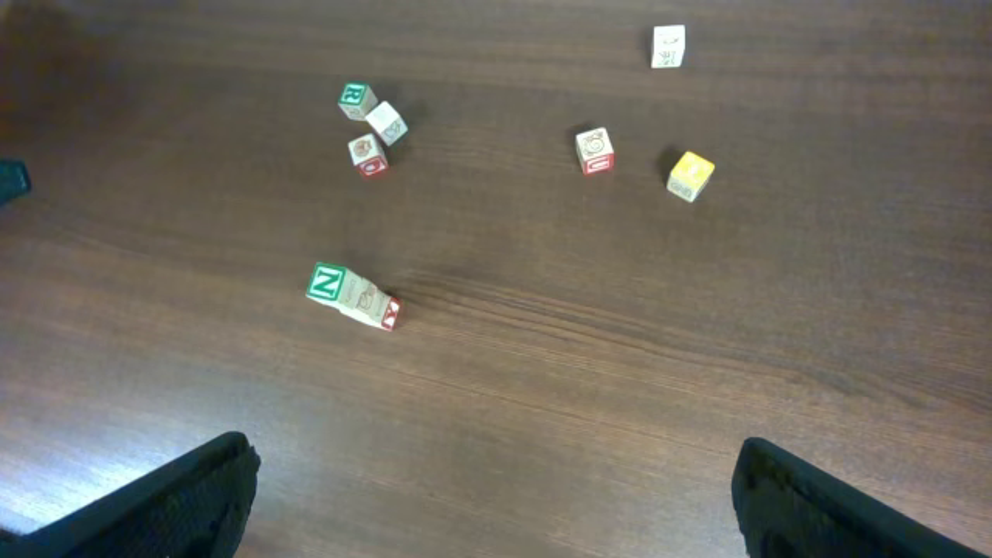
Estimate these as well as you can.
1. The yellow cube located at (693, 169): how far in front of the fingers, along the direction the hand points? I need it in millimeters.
For the fingertips to be even with the yellow cube located at (693, 169), the arm must advance 401 mm.
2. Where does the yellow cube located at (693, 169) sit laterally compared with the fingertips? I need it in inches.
I need to move sideways to line up with the yellow cube located at (693, 169), and the move is 7 in right.
